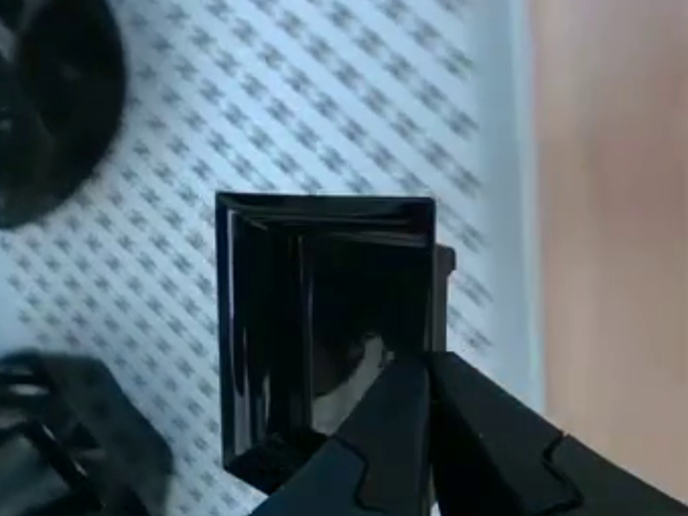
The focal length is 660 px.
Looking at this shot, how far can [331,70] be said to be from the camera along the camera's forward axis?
193mm

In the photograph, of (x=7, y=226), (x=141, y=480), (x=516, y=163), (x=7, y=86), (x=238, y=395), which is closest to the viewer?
(x=238, y=395)

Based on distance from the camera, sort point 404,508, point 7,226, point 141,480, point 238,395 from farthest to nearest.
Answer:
point 141,480 > point 7,226 > point 238,395 > point 404,508

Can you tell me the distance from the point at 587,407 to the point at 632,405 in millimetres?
12

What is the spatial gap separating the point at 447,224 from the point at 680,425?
0.09 m

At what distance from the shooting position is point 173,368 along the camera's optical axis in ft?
0.83

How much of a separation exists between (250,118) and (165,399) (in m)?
0.12

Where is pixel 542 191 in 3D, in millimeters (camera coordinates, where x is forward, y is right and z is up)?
(177, 54, 18)

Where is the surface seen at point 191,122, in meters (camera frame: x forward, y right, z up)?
(0.218, -0.049, 0.044)

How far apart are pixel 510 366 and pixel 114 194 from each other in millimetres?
150

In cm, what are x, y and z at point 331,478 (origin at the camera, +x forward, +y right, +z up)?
(6.5, -0.1, -2.2)

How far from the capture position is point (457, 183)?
0.19 meters

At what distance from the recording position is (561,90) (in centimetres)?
16.8

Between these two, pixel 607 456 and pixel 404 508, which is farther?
pixel 607 456

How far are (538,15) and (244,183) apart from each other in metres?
0.10

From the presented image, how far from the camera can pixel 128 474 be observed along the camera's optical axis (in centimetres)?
25.1

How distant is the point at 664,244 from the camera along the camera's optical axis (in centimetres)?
16.7

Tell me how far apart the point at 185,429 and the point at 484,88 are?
170mm

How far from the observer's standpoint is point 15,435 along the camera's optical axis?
0.842 ft

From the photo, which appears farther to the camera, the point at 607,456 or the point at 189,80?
the point at 189,80

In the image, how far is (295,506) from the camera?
2.37 inches

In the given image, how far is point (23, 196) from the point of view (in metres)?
0.22

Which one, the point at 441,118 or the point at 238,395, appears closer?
the point at 238,395
